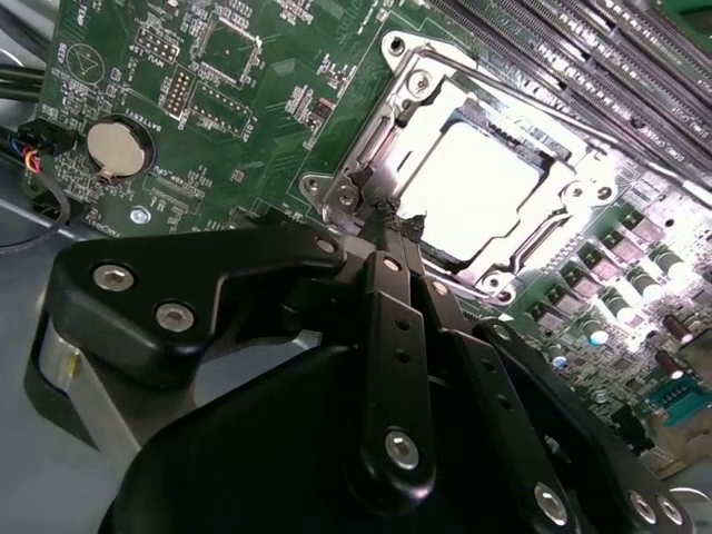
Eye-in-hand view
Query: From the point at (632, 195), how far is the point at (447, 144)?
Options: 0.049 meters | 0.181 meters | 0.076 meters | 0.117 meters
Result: 0.076 meters
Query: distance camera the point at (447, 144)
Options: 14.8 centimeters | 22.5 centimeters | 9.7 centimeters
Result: 14.8 centimeters
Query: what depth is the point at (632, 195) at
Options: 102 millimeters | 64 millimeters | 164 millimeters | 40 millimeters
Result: 164 millimeters
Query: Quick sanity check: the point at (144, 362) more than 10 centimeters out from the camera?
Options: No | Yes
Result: No
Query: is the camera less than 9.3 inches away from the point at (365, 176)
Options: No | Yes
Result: Yes
